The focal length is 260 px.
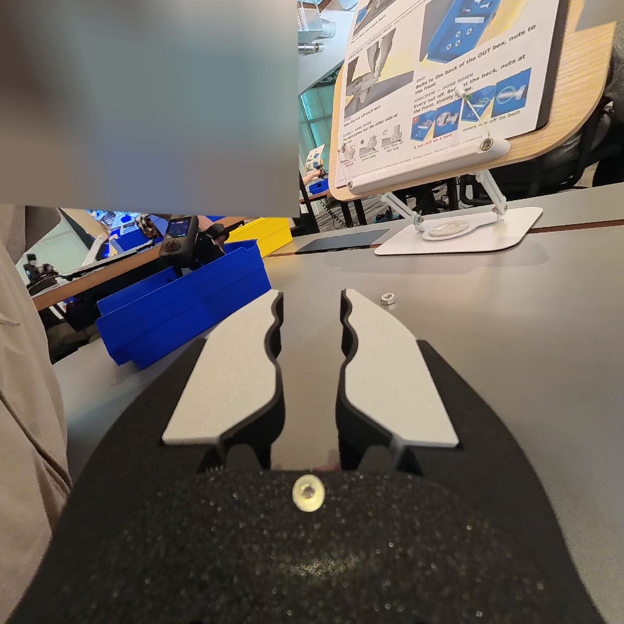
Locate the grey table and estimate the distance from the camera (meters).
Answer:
(506, 371), 0.191 meters

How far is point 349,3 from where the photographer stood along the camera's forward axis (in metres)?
3.85

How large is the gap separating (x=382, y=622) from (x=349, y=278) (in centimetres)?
42.6

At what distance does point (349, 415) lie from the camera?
70mm

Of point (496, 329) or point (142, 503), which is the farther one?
point (496, 329)

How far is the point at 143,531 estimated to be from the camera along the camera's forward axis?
44 millimetres

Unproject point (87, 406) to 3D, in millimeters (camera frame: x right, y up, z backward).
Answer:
(-321, -135, -375)

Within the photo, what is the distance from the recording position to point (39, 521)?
0.19 m

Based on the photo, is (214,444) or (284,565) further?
(214,444)

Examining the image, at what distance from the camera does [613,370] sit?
16.5cm

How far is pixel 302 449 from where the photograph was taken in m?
0.19

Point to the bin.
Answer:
(182, 314)

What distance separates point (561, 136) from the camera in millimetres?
244

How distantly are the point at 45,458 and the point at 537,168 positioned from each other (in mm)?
1746

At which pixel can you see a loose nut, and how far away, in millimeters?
(388,299), 325 millimeters

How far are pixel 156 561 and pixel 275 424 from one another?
0.117 ft

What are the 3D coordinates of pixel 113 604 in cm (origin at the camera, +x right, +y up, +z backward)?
(-2.8, -4.2, -3.7)

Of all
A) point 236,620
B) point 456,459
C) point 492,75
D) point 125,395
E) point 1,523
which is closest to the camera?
point 236,620

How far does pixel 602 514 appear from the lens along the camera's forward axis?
115 millimetres

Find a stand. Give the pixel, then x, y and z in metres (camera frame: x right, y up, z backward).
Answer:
[422,162], at (0.138, 0.185, -0.324)

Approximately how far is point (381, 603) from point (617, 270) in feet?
1.13
